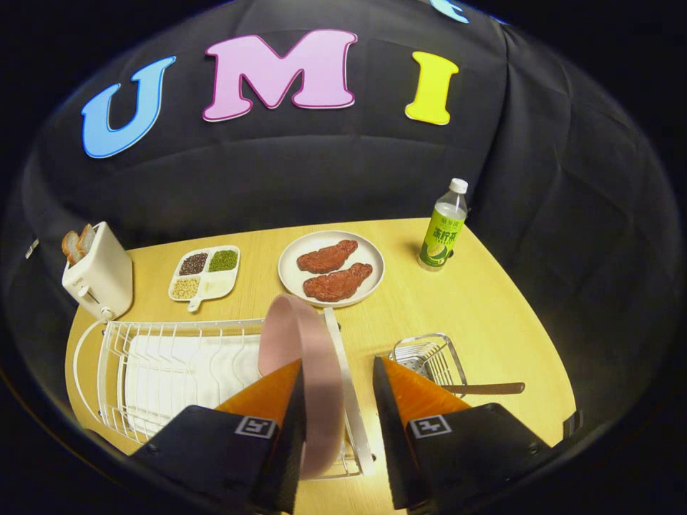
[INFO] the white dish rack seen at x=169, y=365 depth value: 10.0in
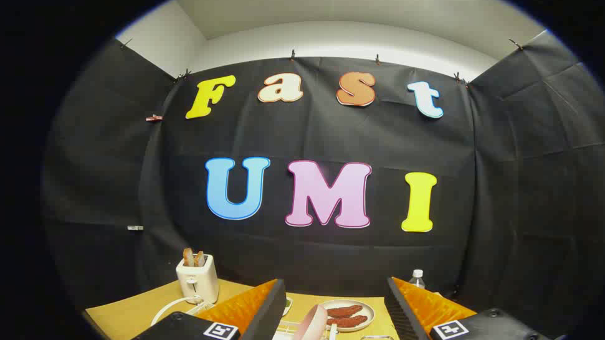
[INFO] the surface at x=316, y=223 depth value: 31.0in
